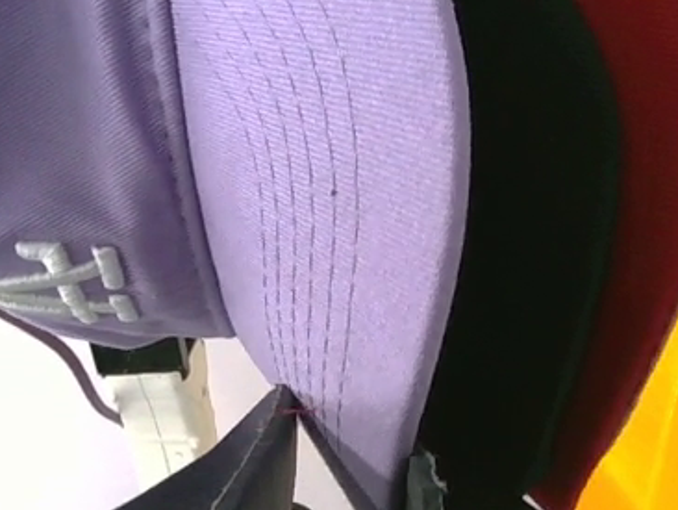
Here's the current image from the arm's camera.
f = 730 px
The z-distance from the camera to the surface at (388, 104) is 0.105 meters.
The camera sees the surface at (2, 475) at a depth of 0.892 meters.
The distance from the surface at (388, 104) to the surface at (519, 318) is 0.043 meters.
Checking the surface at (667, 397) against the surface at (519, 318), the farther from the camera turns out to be the surface at (667, 397).
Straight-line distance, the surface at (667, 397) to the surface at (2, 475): 0.772 meters.
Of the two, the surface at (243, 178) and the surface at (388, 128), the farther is the surface at (243, 178).
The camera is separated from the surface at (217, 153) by 0.138 meters.
